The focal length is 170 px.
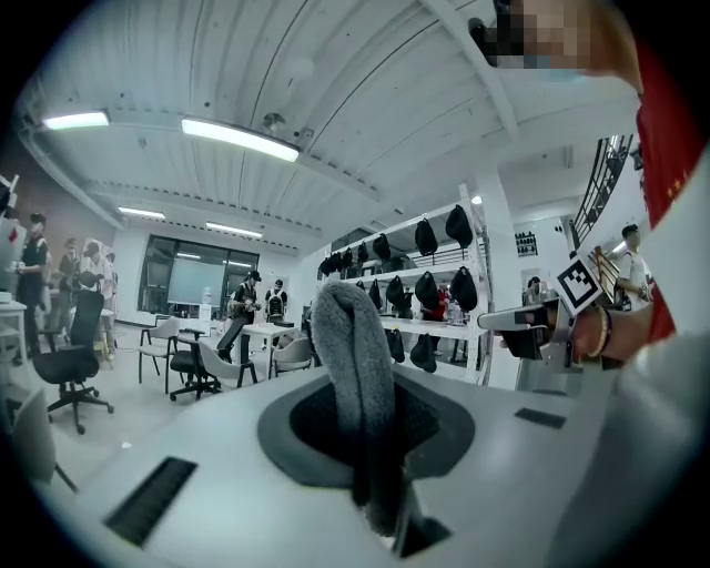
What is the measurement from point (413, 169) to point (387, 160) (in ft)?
1.21

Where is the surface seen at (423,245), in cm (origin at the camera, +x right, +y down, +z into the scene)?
(46.5, -25.8, 113.2)

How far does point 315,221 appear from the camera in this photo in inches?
135.90

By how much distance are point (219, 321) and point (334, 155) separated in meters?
4.68

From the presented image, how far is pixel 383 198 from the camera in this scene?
239.8cm

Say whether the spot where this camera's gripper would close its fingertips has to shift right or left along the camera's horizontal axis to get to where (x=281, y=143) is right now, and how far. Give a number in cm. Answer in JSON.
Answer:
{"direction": "left", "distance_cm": 70.9}

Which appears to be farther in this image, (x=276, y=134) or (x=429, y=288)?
(x=276, y=134)

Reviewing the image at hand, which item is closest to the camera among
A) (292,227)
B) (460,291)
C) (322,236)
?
(460,291)

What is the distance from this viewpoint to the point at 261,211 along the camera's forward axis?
9.756 feet

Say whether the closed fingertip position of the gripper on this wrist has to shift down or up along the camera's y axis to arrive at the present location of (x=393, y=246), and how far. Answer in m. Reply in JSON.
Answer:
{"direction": "up", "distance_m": 0.462}

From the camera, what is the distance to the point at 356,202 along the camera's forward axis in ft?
8.86

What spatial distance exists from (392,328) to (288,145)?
1.89 metres

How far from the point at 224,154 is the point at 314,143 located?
1.23 meters

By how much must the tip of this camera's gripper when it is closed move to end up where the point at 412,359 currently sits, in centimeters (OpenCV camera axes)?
(34.9, 46.5, 90.5)

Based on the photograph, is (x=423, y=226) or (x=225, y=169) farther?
(x=225, y=169)

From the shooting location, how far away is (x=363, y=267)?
1.99 m

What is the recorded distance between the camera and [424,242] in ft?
3.67

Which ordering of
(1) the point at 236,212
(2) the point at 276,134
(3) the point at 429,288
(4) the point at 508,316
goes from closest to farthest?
1. (4) the point at 508,316
2. (3) the point at 429,288
3. (2) the point at 276,134
4. (1) the point at 236,212

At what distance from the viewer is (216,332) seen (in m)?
3.50

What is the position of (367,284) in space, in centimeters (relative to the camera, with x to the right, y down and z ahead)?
(10.0, 2.9, 170.9)

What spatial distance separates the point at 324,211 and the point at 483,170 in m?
2.62

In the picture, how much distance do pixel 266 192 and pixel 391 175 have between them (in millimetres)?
2018

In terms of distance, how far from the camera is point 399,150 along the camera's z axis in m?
1.61

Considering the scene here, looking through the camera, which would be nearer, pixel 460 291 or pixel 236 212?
pixel 460 291

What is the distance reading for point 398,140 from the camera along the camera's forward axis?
1.47 meters

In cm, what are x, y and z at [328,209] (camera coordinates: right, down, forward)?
(-54.7, -136.5, 295.8)

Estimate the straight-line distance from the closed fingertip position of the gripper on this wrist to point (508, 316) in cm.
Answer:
23.4
